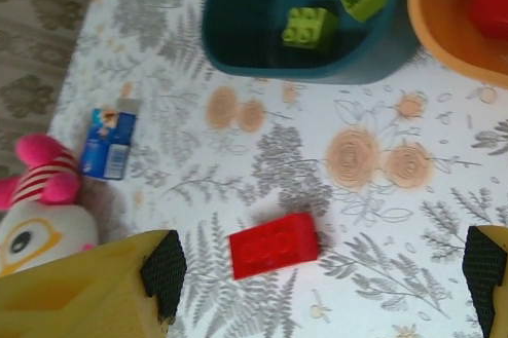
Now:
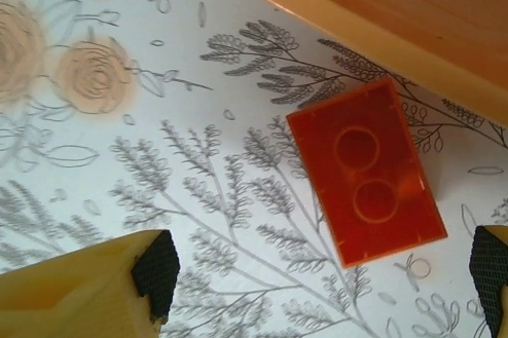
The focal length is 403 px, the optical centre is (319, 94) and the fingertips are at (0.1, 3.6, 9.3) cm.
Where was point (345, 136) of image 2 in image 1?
out of view
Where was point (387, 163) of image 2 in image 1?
out of view
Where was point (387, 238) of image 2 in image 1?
out of view
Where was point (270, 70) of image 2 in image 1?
out of view
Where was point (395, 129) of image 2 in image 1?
out of view
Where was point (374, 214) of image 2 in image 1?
out of view
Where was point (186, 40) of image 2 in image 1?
[461, 137]
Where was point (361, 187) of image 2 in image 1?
out of view
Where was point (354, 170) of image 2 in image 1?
out of view
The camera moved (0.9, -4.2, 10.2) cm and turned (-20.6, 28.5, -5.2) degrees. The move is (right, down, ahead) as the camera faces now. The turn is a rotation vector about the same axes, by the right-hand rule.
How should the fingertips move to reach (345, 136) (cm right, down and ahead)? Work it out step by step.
Same point in image 1: out of view, so can't triangulate
Depth by eye ≈ 11.4 cm
Right of the camera = (x - centre x) × depth / focal length = (345 - 319) × 11.4 / 403 = 0.7 cm
Down from the camera = (y - centre y) × depth / focal length = (136 - 94) × 11.4 / 403 = 1.2 cm
Offset = (right, down, depth) - fingertips = (0.7, 1.2, 11.4) - (0.1, 3.6, 9.3) = (0.6, -2.4, 2.1) cm
Between the fingers? no
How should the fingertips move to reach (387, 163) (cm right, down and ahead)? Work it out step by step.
Same point in image 1: out of view, so can't triangulate
Depth by eye ≈ 11.3 cm
Right of the camera = (x - centre x) × depth / focal length = (387 - 319) × 11.3 / 403 = 1.9 cm
Down from the camera = (y - centre y) × depth / focal length = (163 - 94) × 11.3 / 403 = 1.9 cm
Offset = (right, down, depth) - fingertips = (1.9, 1.9, 11.3) - (0.1, 3.6, 9.3) = (1.8, -1.7, 2.0) cm
Between the fingers? no
